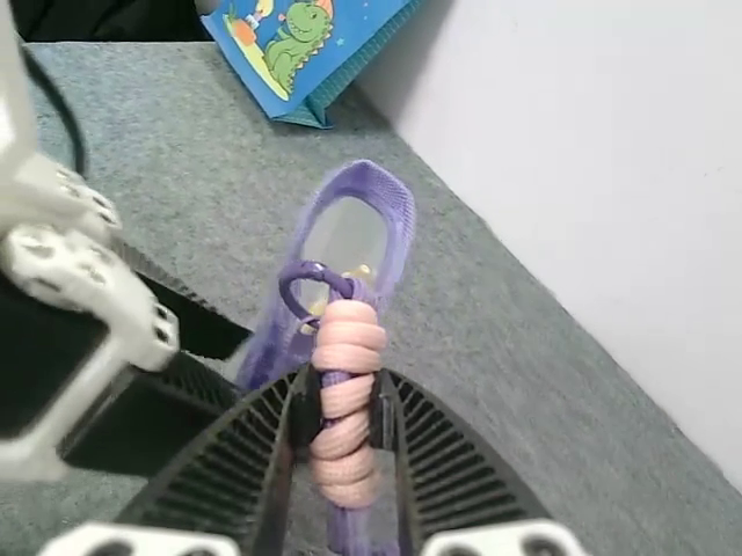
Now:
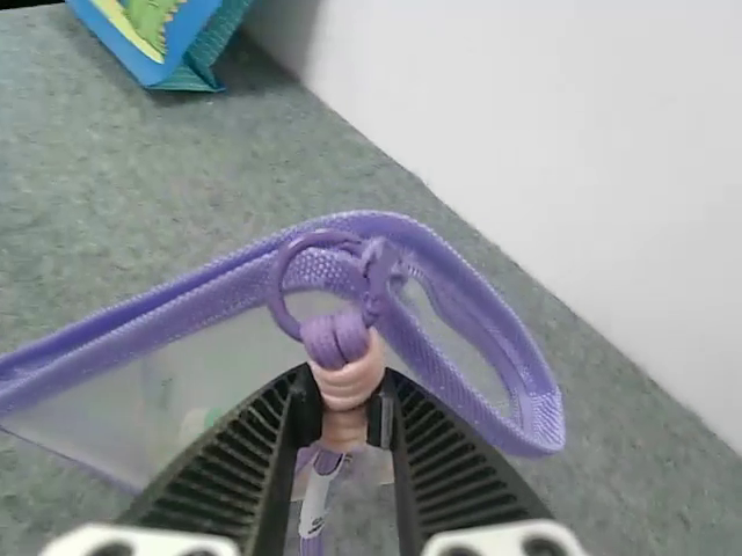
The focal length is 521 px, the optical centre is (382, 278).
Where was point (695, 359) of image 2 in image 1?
[717, 411]
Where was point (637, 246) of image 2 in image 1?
[673, 302]
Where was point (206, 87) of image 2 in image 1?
[317, 124]
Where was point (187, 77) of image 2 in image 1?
[304, 113]
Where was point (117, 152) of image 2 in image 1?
[242, 168]
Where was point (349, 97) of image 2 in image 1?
[433, 145]
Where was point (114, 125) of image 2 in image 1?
[241, 147]
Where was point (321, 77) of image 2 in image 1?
[414, 127]
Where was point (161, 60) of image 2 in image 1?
[287, 98]
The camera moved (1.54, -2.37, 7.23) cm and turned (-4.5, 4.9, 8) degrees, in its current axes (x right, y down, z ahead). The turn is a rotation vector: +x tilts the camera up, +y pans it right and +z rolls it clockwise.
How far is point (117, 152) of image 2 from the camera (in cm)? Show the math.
In image 1: (242, 168)
Lens distortion: small
Corrected for the turn = (242, 168) rotated by (4.5, -4.9, -8) degrees = (172, 146)
Shift in x = 172 - 117 = 55 px
Pixels from centre = 172 - 382 = -210 px
Depth = (focal length * move right - pixels from centre * move ahead) / shift = (521 * 1.54 - (-210) * 7.23) / 55 = (802.34 - (-1518.3)) / 55 = 2320.64 / 55 = 42.2 cm
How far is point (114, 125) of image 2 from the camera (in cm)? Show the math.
In image 1: (241, 147)
Lens distortion: small
Corrected for the turn = (241, 147) rotated by (4.5, -4.9, -8) degrees = (167, 124)
Shift in x = 167 - 114 = 53 px
Pixels from centre = 167 - 382 = -215 px
Depth = (focal length * move right - pixels from centre * move ahead) / shift = (521 * 1.54 - (-215) * 7.23) / 53 = (802.34 - (-1554.45)) / 53 = 2356.79 / 53 = 44.5 cm
